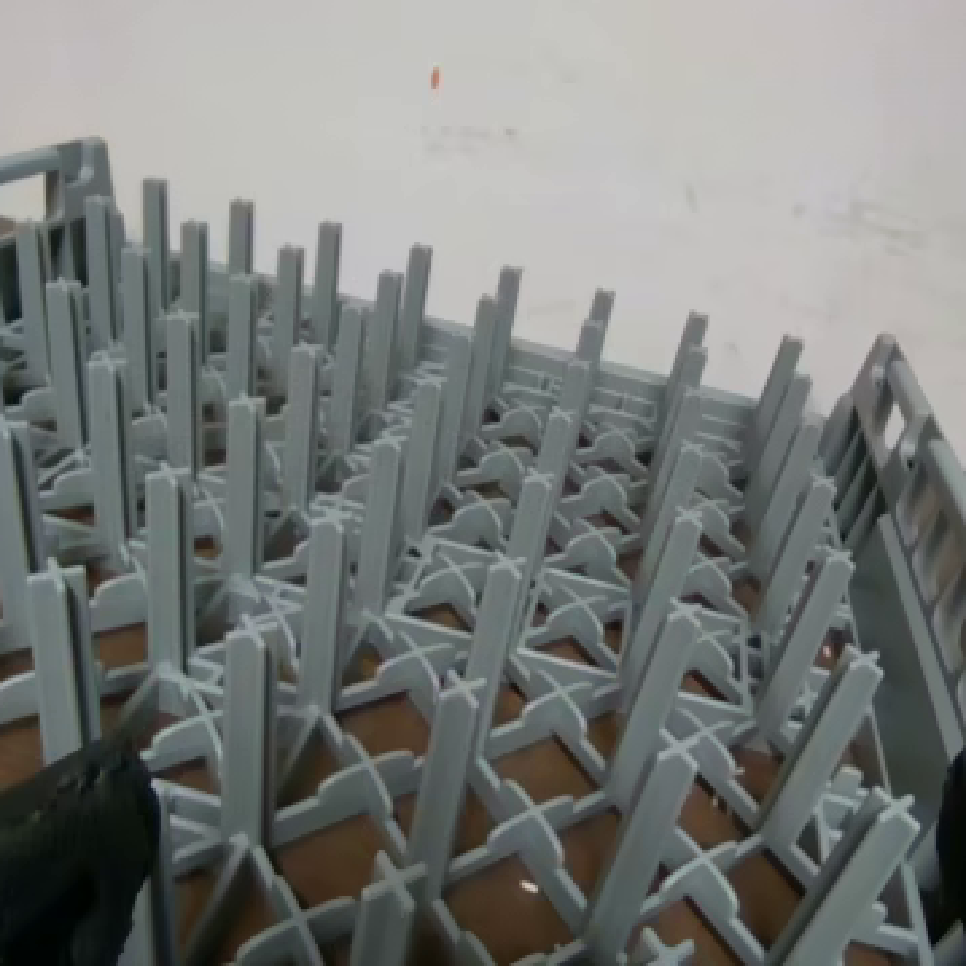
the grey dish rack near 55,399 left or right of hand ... Left
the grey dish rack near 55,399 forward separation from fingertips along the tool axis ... 12.3 inches
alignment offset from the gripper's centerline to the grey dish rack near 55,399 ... Left by 8.9 inches, down by 2.8 inches
